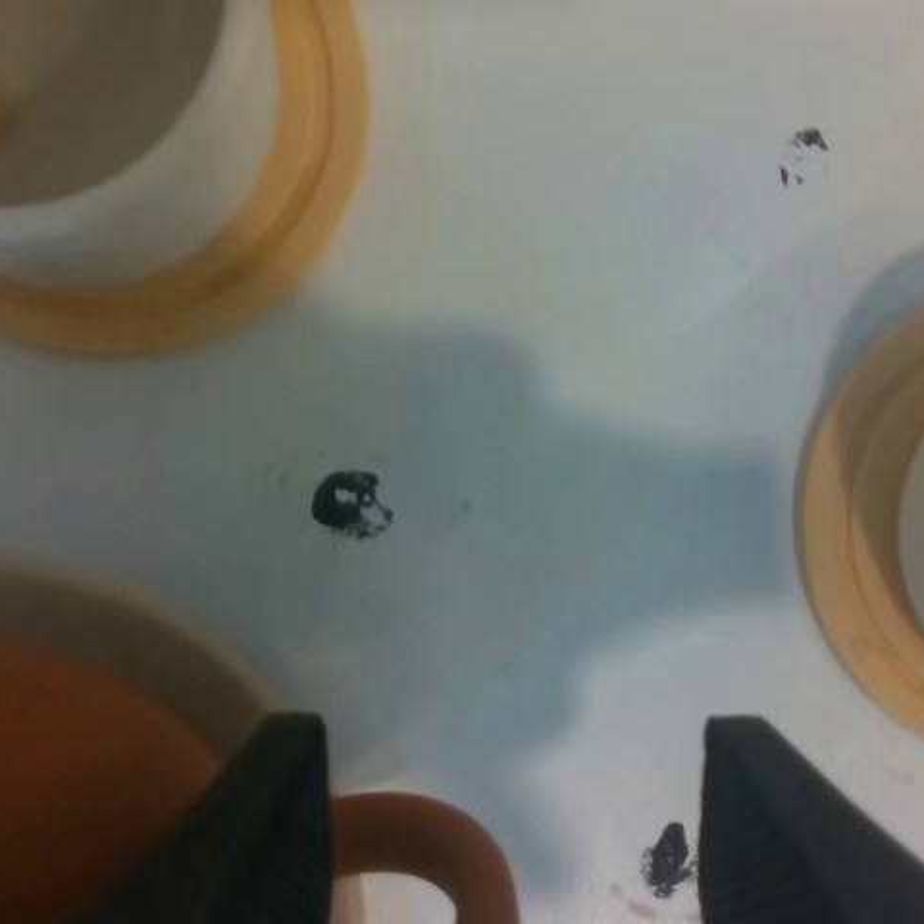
- lateral move to align with the round reddish-brown clay teapot at [0, 772]: left: 52 mm
- sensor-to-round reddish-brown clay teapot at [0, 772] distance: 116 mm
